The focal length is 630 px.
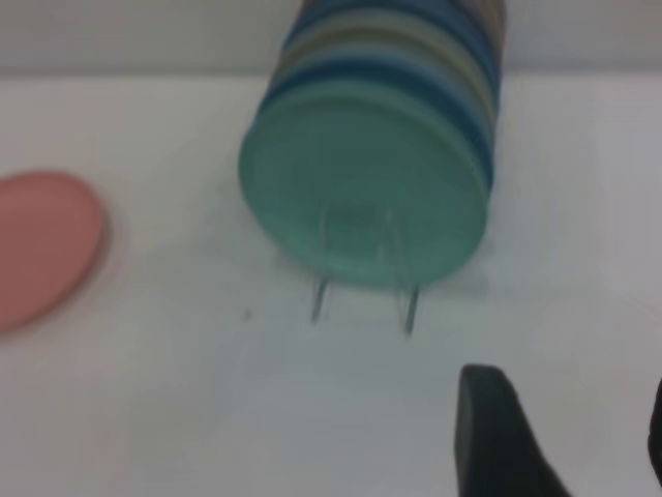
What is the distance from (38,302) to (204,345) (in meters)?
0.176

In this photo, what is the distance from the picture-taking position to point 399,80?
43.6 cm

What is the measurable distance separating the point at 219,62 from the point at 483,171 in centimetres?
42.7

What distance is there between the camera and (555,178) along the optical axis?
0.613 metres

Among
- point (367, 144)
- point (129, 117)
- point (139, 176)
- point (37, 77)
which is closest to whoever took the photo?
point (367, 144)

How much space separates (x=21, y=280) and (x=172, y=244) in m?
0.150

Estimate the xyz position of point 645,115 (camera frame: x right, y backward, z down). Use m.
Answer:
(0.324, -0.644, -0.141)

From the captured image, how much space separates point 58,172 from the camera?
0.707 metres

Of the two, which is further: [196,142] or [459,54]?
[196,142]

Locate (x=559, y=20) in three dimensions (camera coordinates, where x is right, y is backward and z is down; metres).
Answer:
(0.242, -0.662, -0.244)

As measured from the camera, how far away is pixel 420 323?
21.16 inches

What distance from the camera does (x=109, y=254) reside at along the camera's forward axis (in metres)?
0.635

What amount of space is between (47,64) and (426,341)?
622 mm

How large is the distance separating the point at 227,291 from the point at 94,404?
0.147 meters

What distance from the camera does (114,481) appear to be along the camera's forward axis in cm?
48.9

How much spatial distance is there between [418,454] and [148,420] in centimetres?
21.9

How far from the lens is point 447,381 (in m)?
0.502

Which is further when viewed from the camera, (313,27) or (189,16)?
(189,16)

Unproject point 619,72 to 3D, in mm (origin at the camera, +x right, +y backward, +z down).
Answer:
(317, -688, -196)

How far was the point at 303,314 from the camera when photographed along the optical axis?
559 mm

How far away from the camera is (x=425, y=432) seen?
0.480 metres

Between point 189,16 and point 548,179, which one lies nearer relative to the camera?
point 548,179

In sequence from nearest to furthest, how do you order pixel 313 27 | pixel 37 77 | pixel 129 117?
pixel 313 27, pixel 129 117, pixel 37 77
